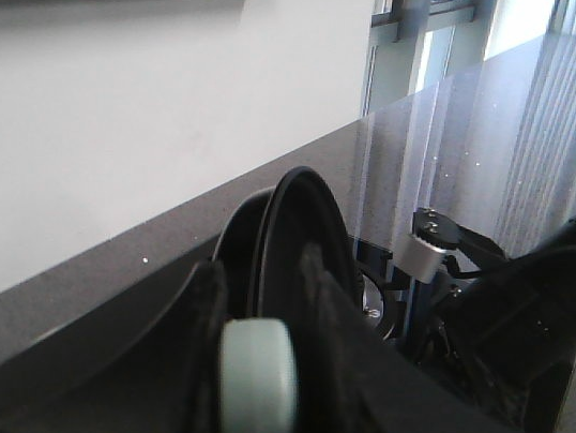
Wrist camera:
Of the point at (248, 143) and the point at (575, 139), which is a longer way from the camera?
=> The point at (575, 139)
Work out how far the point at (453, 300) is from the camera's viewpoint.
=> 33.6 cm
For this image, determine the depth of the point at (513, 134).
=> 119.2 cm
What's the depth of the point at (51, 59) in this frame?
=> 51.0 cm
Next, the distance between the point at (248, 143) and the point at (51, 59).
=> 37.8 cm
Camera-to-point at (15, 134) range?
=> 50.8 cm
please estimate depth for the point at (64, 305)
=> 56.4 cm
